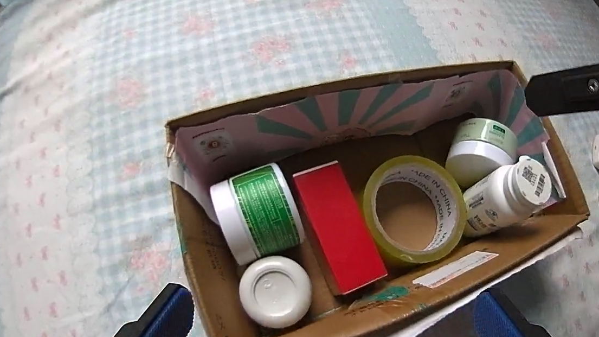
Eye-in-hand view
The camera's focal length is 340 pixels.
distant one of the white-lidded jar at <276, 293>, the pale green jar at <482, 144>: the pale green jar
measured distance the white bottle at <506, 198> to the tape roll at <414, 211>: 4.1 inches
more remote of the red carton at <338, 236> and the cardboard box at <390, 328>: the red carton
viewer distance to the white bottle at <506, 198>: 9.4 inches
front-most of the tape roll at <414, 211>, the green-labelled jar at <259, 211>: the green-labelled jar
